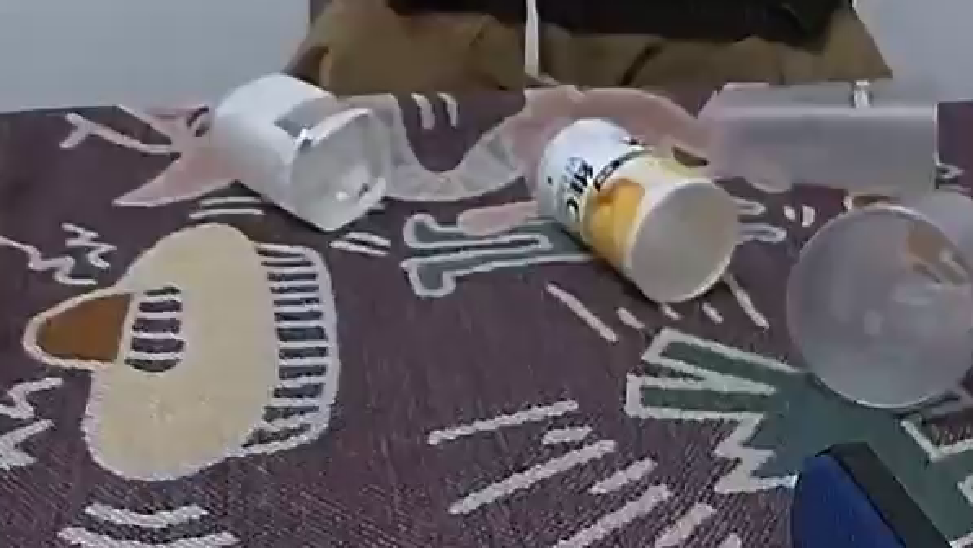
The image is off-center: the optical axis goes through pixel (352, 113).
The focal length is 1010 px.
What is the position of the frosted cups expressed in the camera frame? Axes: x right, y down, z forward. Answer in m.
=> (0.219, 0.062, 0.379)
